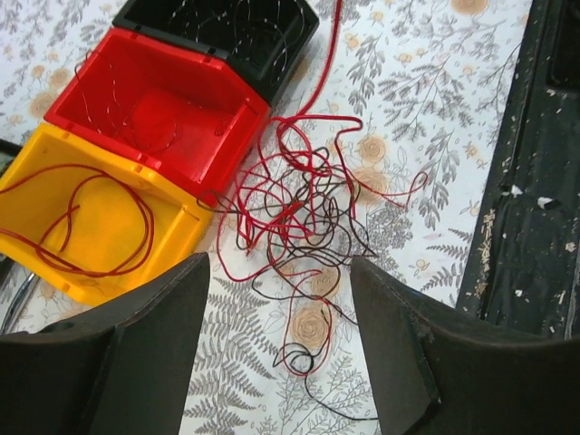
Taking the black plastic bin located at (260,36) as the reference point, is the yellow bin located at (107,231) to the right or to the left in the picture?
Left.
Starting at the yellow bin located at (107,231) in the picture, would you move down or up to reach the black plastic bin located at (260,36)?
Up.
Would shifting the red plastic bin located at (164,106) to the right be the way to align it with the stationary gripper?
Yes.
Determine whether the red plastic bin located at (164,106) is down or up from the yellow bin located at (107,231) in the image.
Up.
